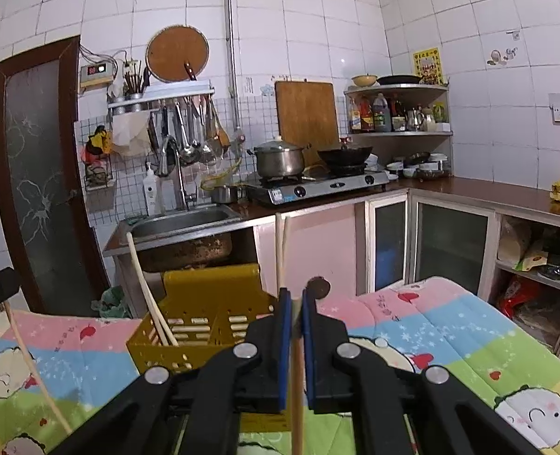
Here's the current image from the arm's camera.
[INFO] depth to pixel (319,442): 23 cm
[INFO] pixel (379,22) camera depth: 184 cm
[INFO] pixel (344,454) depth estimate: 21 cm
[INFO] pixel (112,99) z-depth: 121 cm
